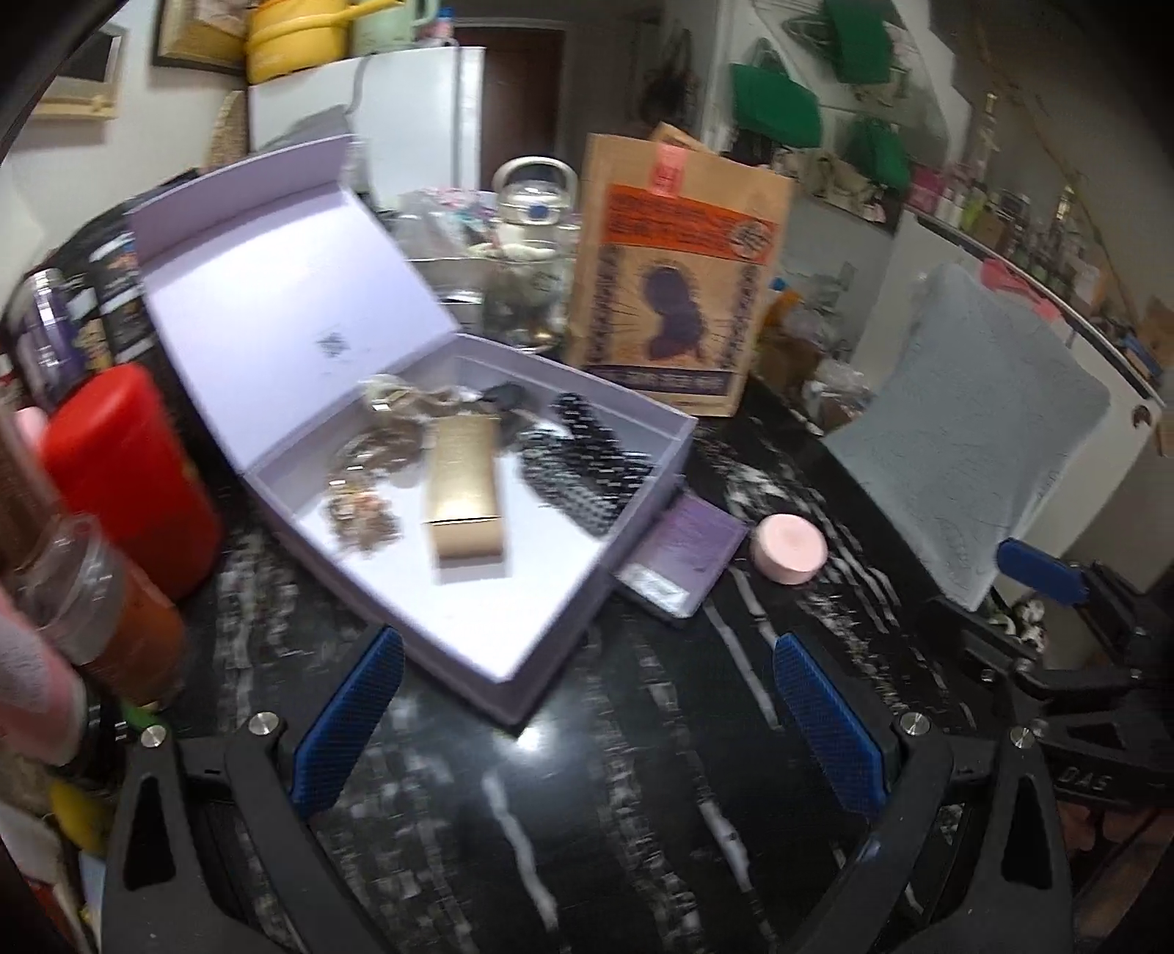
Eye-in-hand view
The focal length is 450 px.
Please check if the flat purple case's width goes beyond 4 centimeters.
Yes

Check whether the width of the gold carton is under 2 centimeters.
No

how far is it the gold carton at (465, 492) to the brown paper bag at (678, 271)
22.4 centimeters

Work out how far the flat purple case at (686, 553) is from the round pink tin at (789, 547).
7.4 centimeters

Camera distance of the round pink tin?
28.1 centimeters

